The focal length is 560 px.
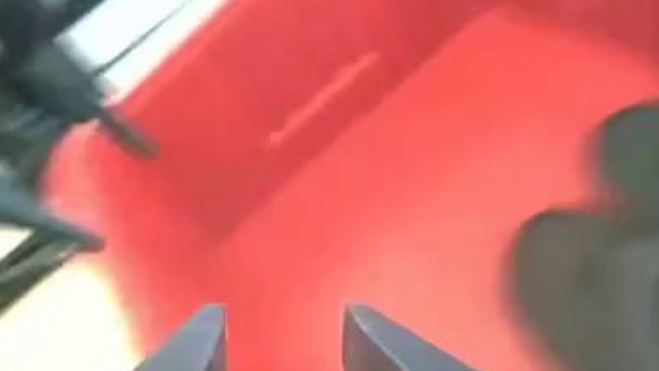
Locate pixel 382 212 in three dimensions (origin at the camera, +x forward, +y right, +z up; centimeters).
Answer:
(53.1, 4.6, -2.5)

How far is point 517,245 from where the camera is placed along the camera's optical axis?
448mm

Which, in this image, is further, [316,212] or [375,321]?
[316,212]

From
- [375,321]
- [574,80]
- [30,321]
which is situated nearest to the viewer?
[375,321]

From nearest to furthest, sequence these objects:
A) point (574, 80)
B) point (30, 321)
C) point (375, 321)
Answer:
point (375, 321) < point (574, 80) < point (30, 321)

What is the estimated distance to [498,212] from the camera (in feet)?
1.606

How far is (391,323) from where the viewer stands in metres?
0.098

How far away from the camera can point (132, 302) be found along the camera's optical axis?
32.6cm

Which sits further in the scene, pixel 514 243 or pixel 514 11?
pixel 514 11

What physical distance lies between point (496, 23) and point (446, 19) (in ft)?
0.167

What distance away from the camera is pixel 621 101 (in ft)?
1.637

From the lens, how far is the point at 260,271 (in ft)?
1.782

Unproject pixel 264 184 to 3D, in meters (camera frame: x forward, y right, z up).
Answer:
(0.565, -0.066, 0.001)

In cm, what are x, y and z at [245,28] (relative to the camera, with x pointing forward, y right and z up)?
(47.0, -7.1, 12.9)

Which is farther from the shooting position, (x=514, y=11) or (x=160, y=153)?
(x=514, y=11)

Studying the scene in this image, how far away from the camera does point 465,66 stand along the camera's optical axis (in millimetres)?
585

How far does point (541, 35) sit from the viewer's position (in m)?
0.568

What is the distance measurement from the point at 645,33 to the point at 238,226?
1.244 feet

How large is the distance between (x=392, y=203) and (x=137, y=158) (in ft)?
0.761

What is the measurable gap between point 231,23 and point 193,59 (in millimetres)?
42

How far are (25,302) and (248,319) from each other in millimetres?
364

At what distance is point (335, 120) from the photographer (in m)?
0.574

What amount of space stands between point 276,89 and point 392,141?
5.03 inches
